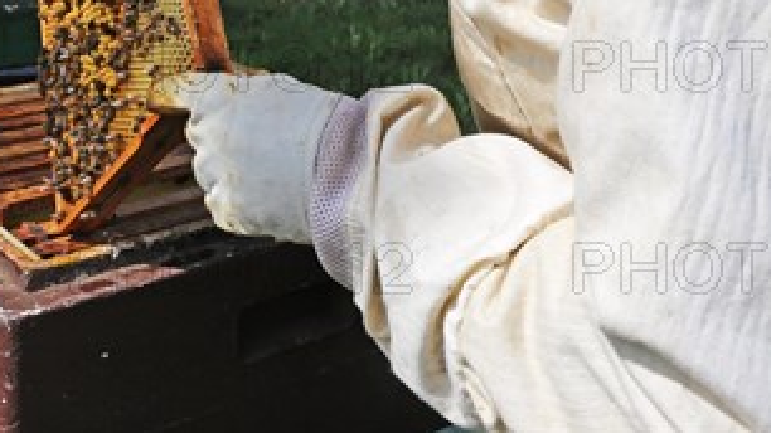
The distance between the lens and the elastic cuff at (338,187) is 116.0 cm.
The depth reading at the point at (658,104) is 94.6 cm.
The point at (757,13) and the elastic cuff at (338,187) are 32.2 cm apart.
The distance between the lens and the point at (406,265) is 108.7 cm.
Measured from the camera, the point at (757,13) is 93.6 cm away.
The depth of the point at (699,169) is 93.5 cm.
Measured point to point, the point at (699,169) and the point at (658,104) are 3.7 cm apart.
